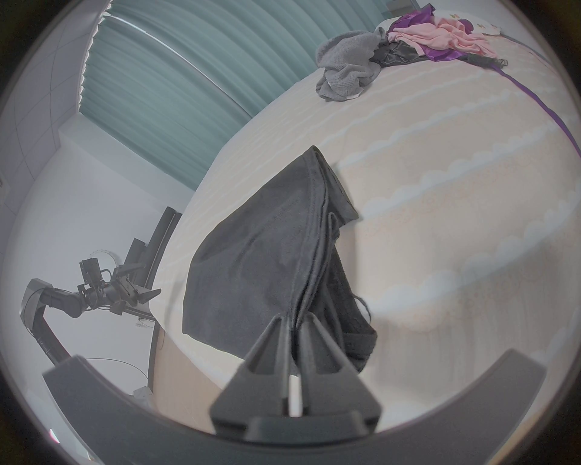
Let me know how far beyond the surface at x=379, y=170 the surface at x=260, y=179 sits along the viewing direction. I need it in centimeters.
Approx. 16.9 centimetres

Let me know how far beyond the surface at x=332, y=134 the surface at x=219, y=141 sits along the viewing direction. I need it in centimeters.
Approx. 139.2 centimetres

Let me know how far beyond the surface at x=191, y=133 the surface at x=160, y=242 sits along the viewing direction. I need it in centimeters.
Approx. 28.5 centimetres

